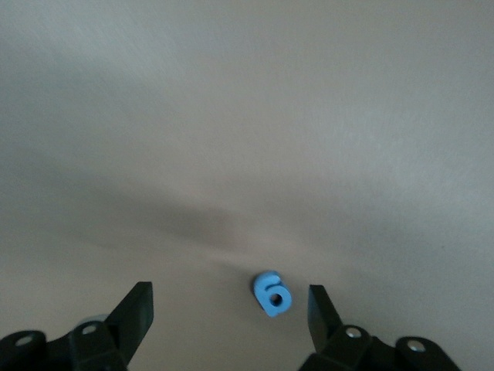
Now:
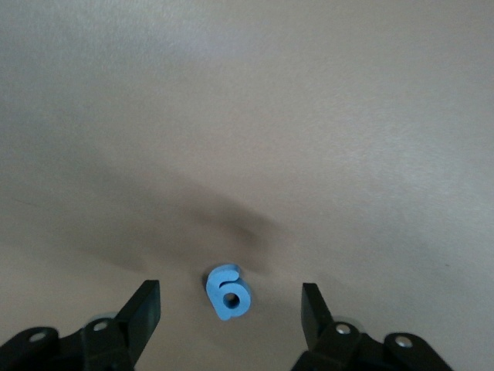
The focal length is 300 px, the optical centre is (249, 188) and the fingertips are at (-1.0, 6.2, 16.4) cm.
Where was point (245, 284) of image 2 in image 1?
[285, 285]
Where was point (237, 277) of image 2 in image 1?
[278, 281]
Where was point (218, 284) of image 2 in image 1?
[263, 288]
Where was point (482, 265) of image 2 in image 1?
[470, 243]
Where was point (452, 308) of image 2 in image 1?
[453, 280]
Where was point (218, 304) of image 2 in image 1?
[266, 305]
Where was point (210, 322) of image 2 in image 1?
[260, 320]
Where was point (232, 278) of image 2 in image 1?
[274, 282]
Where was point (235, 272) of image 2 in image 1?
[276, 276]
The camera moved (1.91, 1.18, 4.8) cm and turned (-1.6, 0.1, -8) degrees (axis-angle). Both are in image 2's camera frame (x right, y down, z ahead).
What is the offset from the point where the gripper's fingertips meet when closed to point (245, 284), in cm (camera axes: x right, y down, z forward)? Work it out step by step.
Match in image 1: (285, 285)
Lens distortion: small
Corrected for the turn = (285, 285) rotated by (1.6, -0.1, 8) degrees = (271, 280)
Parallax in x = 271 - 245 = 26 px
Pixels from centre = 271 - 249 = 22 px
Depth = (focal length × move right - pixels from centre × move ahead) / parallax = (300 × 1.91 - 22 × 4.8) / 26 = (573 - 105.6) / 26 = 467.4 / 26 = 18.0 cm
Right of the camera = (x - centre x) × depth / focal length = (245 - 249) × 18.0 / 300 = -0.2 cm
Down from the camera = (y - centre y) × depth / focal length = (284 - 188) × 18.0 / 300 = 5.8 cm
From the fingertips = (right, down, depth) - fingertips = (-0.2, 5.8, 18.0) - (-1.0, 6.2, 16.4) = (0.8, -0.4, 1.6) cm
Would the fingertips close on that exact spot? no
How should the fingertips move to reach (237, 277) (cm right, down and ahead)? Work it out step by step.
Match in image 1: (278, 281)
Lens distortion: small
Corrected for the turn = (278, 281) rotated by (1.6, -0.1, 8) degrees = (265, 275)
Parallax in x = 265 - 237 = 28 px
Pixels from centre = 265 - 249 = 16 px
Depth = (focal length × move right - pixels from centre × move ahead) / parallax = (300 × 1.91 - 16 × 4.8) / 28 = (573 - 76.8) / 28 = 496.2 / 28 = 17.7 cm
Right of the camera = (x - centre x) × depth / focal length = (237 - 249) × 17.7 / 300 = -0.7 cm
Down from the camera = (y - centre y) × depth / focal length = (277 - 188) × 17.7 / 300 = 5.3 cm
From the fingertips = (right, down, depth) - fingertips = (-0.7, 5.3, 17.7) - (-1.0, 6.2, 16.4) = (0.3, -0.9, 1.3) cm
Would the fingertips close on that exact spot? maybe
